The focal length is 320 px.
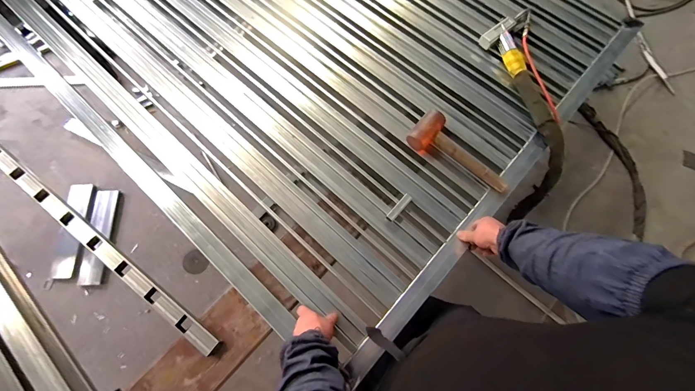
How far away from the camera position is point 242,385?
143.7 centimetres

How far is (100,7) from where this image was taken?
3.702ft

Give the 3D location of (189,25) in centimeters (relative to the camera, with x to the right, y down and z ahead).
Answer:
(-53.5, -57.7, 108.2)

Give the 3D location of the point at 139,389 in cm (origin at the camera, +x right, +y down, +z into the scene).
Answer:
(-46.5, 43.2, 71.3)

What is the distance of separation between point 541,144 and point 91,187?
2044mm

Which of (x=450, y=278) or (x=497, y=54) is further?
(x=450, y=278)

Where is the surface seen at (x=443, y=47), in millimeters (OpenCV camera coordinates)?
(318, -487, 1055)

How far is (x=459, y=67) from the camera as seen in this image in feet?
3.35

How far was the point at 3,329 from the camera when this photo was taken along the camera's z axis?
0.73m

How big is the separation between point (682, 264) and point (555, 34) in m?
1.01

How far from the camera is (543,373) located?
10.43 inches

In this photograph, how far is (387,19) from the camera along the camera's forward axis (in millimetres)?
1091

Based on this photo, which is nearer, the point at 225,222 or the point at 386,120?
the point at 225,222

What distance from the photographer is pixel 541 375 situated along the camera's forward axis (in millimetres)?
263

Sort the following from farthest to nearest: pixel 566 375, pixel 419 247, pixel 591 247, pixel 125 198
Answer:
pixel 125 198 → pixel 419 247 → pixel 591 247 → pixel 566 375

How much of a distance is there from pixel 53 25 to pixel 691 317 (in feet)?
5.49

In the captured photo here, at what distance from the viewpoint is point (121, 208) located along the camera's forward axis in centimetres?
166.4

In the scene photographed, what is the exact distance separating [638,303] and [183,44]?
1264mm

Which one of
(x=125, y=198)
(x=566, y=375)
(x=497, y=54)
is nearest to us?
(x=566, y=375)

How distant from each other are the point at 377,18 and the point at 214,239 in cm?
87.5

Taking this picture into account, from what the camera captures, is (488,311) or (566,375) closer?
(566,375)

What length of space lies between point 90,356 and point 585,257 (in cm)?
178.9

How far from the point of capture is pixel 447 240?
812 mm
